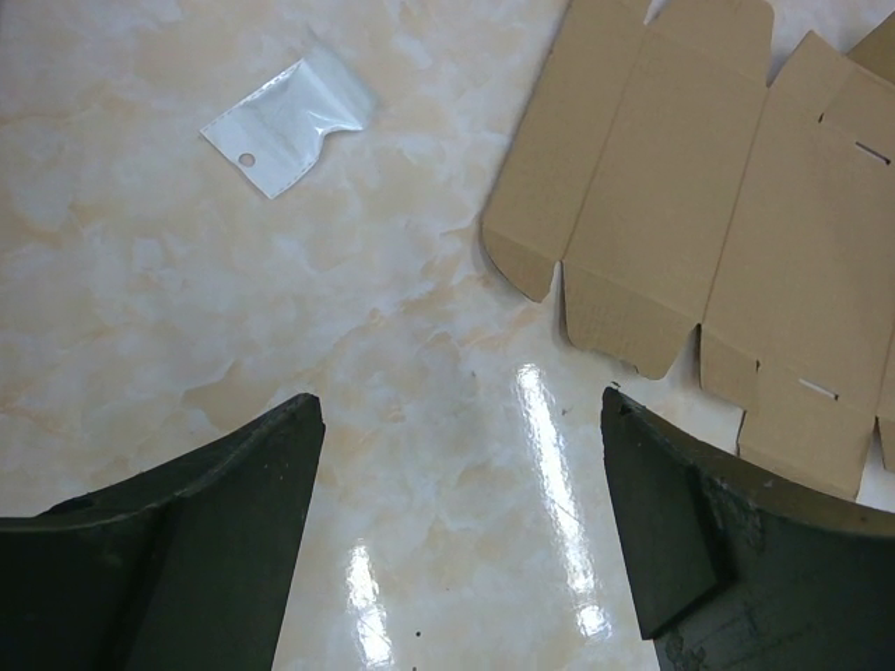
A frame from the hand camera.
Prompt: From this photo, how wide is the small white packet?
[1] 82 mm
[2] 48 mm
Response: [2] 48 mm

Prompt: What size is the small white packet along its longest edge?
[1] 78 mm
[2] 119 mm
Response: [1] 78 mm

